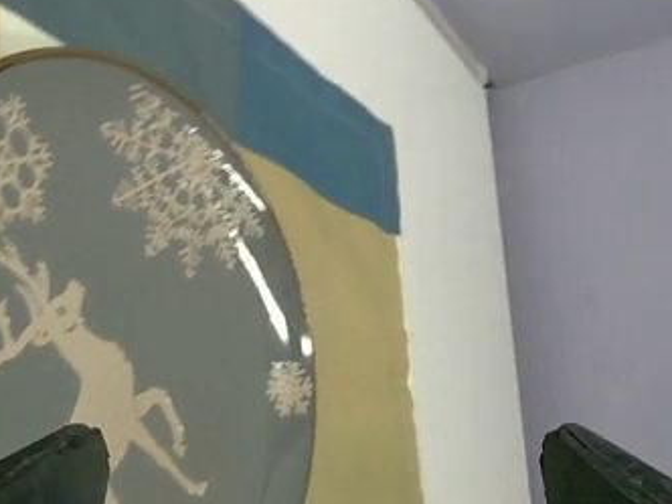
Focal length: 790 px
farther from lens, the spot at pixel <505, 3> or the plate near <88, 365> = the spot at pixel <505, 3>
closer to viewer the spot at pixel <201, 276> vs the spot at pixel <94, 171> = the spot at pixel <94, 171>
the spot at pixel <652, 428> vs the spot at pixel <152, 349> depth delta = 45 cm
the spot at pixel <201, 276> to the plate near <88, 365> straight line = 8 cm
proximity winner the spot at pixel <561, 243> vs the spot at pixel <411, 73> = the spot at pixel <411, 73>
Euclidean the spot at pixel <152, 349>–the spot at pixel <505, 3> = 58 cm
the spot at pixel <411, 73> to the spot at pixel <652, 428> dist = 41 cm
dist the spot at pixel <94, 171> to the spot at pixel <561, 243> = 64 cm
